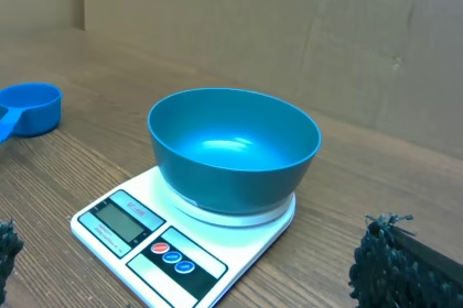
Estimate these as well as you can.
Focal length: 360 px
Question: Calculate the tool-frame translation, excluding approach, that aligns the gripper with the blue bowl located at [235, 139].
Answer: Right by 52 mm / down by 138 mm.

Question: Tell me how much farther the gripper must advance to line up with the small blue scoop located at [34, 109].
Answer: Approximately 354 mm.

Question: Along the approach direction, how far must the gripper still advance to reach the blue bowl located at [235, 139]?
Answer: Approximately 299 mm.

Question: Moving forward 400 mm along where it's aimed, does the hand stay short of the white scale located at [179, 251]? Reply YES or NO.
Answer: NO.

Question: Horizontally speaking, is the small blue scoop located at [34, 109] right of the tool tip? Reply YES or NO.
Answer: NO.

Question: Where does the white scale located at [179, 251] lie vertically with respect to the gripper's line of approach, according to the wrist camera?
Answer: Down by 166 mm.

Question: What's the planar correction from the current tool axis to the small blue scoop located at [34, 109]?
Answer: Left by 207 mm / down by 126 mm.

